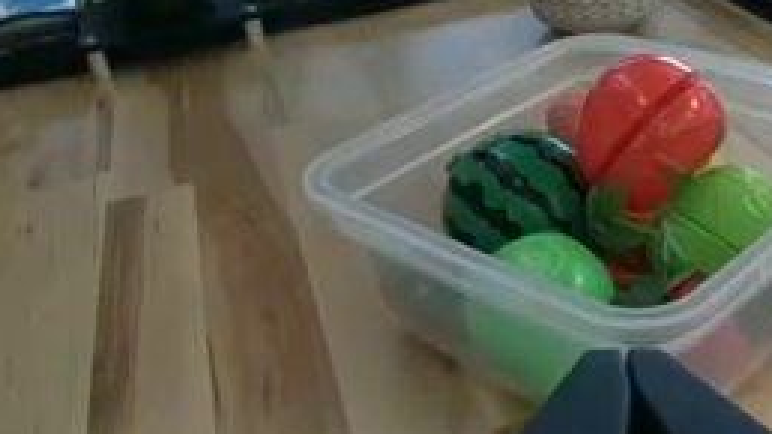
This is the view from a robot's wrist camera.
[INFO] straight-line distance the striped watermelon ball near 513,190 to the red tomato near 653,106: 2 inches
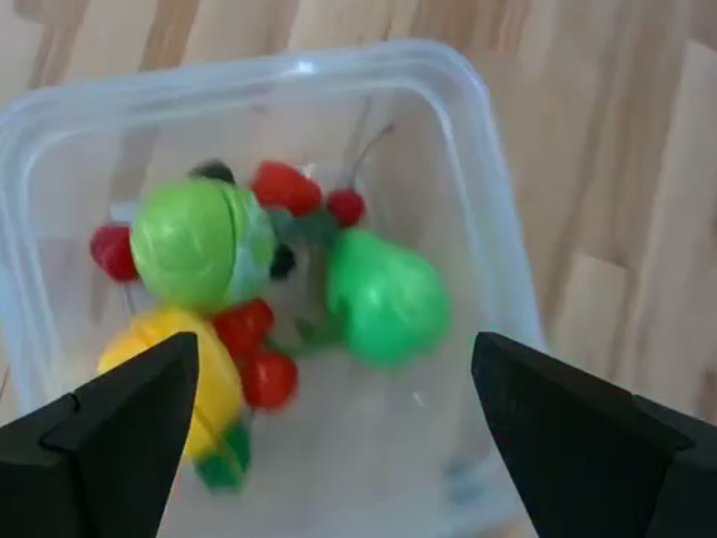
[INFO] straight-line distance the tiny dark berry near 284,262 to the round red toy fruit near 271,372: 2 inches
